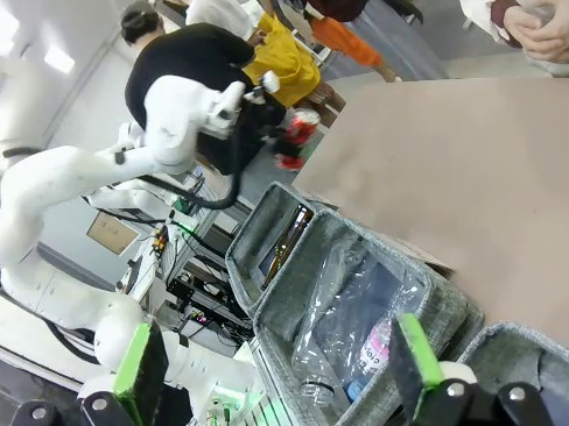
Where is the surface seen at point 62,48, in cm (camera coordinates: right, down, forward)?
(-210.1, -158.7, 344.7)

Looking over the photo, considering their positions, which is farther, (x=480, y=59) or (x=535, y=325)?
(x=480, y=59)

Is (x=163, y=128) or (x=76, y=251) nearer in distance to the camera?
(x=163, y=128)

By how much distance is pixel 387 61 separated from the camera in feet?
6.87

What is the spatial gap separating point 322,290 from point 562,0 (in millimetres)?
540

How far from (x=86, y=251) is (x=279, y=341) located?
15.569 ft

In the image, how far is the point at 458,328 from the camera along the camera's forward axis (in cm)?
41.0

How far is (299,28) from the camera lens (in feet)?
8.34

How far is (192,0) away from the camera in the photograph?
2.18 meters

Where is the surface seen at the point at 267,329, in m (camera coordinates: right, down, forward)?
(-0.025, 0.182, 0.642)

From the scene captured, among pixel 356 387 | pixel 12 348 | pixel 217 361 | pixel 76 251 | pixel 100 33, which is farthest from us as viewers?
pixel 76 251

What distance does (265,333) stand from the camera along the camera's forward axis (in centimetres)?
62.7

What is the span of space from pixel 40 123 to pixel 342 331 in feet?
14.70

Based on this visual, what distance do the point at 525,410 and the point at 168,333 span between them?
93.5 cm

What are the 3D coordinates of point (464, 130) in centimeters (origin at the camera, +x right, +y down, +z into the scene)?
(28.2, -12.8, 61.4)

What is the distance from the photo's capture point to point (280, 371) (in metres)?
0.54

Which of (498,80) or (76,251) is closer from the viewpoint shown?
(498,80)

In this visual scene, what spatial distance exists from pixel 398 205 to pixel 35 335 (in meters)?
3.84

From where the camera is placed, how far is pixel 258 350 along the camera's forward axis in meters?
1.05

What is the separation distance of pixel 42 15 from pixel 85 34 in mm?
1113

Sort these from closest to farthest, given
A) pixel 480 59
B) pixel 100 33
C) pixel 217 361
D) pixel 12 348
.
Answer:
1. pixel 217 361
2. pixel 480 59
3. pixel 12 348
4. pixel 100 33

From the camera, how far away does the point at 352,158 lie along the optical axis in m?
0.89

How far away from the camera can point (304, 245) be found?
0.63 meters
